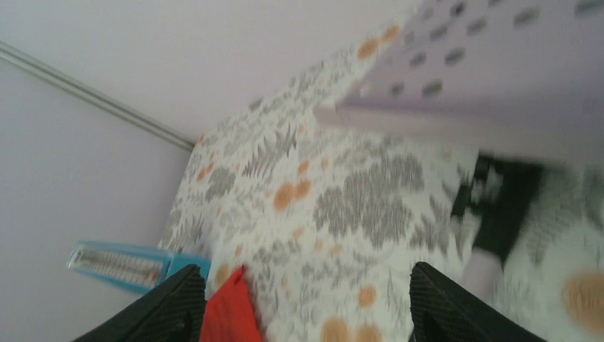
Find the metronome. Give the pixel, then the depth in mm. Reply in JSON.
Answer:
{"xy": [121, 263], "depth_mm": 476}

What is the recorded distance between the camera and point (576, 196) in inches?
8.59

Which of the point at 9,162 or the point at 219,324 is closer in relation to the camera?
the point at 219,324

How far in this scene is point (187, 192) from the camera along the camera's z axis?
0.782 m

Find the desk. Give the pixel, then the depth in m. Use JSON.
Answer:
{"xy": [436, 175], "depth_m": 0.304}

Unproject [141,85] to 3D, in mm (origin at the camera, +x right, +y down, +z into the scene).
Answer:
(-382, -209, 717)

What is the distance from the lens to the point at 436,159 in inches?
12.24

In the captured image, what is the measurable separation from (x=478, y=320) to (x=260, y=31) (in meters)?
0.545

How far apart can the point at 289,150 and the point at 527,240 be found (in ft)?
1.175

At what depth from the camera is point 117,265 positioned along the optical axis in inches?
18.60

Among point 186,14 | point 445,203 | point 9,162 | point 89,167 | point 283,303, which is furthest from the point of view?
point 89,167

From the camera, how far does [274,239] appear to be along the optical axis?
446mm

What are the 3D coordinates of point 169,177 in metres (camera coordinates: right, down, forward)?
(-0.387, 0.010, 0.879)

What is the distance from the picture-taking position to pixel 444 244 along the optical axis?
0.885 ft

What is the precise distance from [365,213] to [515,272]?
0.504ft

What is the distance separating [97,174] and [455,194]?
0.807m

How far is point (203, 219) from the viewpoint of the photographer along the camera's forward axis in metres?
0.646

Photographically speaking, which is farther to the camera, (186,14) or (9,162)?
(9,162)

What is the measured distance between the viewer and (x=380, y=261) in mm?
308
